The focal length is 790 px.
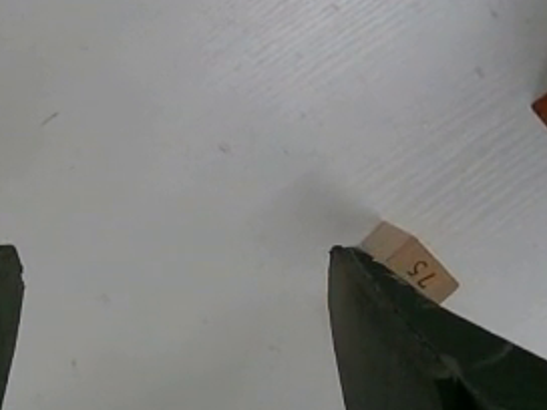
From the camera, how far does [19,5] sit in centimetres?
35.4

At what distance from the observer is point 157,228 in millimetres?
360

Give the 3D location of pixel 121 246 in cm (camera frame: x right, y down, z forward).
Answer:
(-7.0, 1.9, 36.0)

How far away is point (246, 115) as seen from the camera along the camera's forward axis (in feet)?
1.17

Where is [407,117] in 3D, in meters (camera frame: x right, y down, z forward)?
(0.059, -0.039, 0.358)

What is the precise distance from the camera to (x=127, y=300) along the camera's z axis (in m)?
0.36

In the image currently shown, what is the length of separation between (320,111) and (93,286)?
5.18 inches

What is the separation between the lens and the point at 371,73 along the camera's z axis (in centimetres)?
35.7

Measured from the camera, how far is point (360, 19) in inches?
14.01

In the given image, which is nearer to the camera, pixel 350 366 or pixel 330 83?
pixel 350 366

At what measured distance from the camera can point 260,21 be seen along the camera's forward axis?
13.99 inches

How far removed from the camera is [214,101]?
35.7 cm

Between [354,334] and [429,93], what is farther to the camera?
[429,93]

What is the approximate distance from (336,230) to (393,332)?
10.25 inches

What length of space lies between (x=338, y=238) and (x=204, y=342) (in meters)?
0.08

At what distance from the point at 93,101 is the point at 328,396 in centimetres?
17.3

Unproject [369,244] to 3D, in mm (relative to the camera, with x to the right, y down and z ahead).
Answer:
(42, 17, 356)

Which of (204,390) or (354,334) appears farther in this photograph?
(204,390)

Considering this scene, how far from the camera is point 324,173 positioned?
35.9 centimetres

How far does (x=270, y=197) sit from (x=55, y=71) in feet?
0.38

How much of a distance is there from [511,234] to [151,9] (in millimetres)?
191
